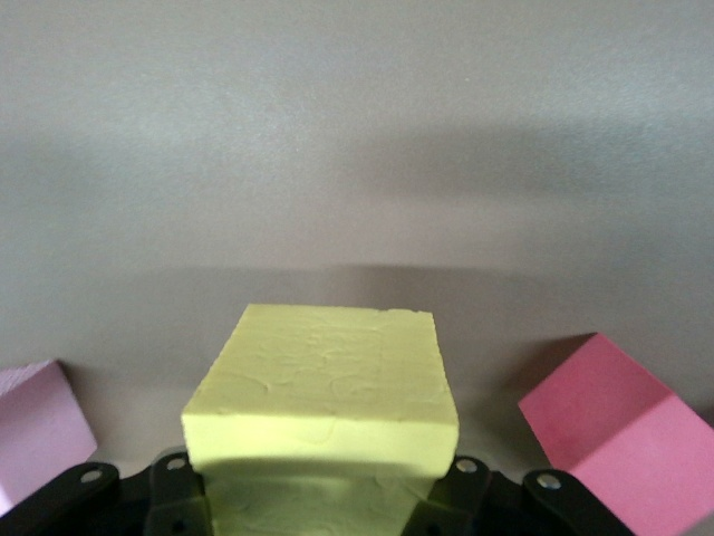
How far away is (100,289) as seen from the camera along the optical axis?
0.237 meters

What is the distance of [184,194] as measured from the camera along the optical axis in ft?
0.719

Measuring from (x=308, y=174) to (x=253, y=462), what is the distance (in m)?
0.139

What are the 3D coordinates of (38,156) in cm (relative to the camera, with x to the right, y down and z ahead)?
(-16.3, -5.9, 21.7)

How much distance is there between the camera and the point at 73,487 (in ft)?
0.329

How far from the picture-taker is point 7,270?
0.774 feet

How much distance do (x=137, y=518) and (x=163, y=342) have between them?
15.4 centimetres

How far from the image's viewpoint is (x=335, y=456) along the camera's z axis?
0.117 metres

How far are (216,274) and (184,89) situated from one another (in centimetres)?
9.2

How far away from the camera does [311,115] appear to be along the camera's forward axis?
0.205 m

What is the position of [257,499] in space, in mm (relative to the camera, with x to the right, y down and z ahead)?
(-30, 66, 125)

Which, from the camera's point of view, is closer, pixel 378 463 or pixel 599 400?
pixel 378 463

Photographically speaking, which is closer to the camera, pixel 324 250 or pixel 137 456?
pixel 324 250

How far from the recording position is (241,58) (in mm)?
199

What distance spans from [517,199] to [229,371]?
0.158 metres

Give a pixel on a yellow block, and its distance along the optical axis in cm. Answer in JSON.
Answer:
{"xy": [326, 391], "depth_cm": 12.2}

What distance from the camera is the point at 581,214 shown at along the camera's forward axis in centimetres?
21.3

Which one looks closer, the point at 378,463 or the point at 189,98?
the point at 378,463
